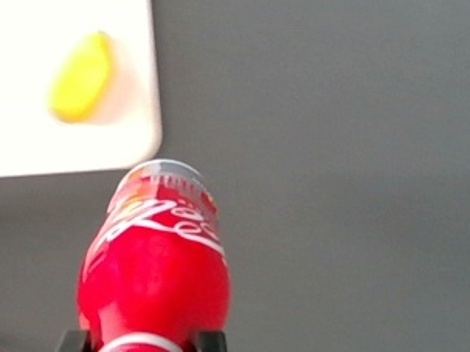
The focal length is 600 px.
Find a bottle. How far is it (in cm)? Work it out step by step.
Position in the image: (154, 289)
Opposite edges: (82, 327), (222, 327)
Apparent size = 222 - 82 = 140 px
Real size ≈ 3.9 cm
Distance from the camera = focal length * real size / apparent size = 600 * 3.9 / 140 = 16.7 cm
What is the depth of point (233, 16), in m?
0.539
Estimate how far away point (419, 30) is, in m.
0.537
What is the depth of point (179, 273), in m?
0.164
